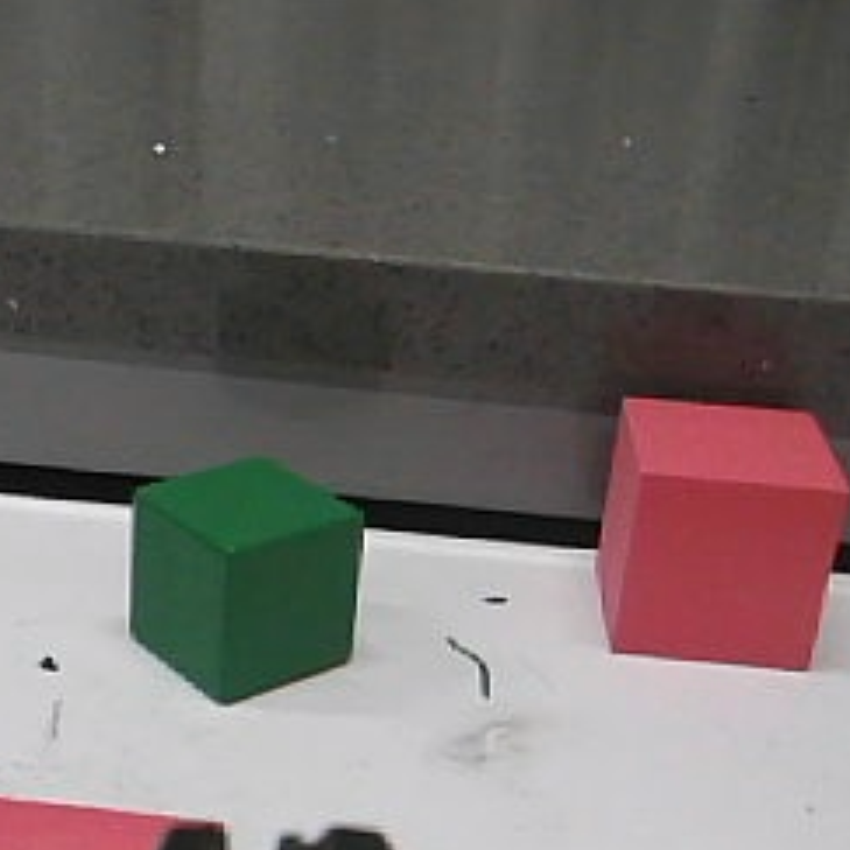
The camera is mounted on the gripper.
Based on the image, is the pink cube at pixel 729,498 less than 14 centimeters across? Write 1 for yes and 0 for no. 1
Which way should someone move the pink cube at pixel 729,498 so it appears centred left-to-right in the photo, with the camera unchanged? Left
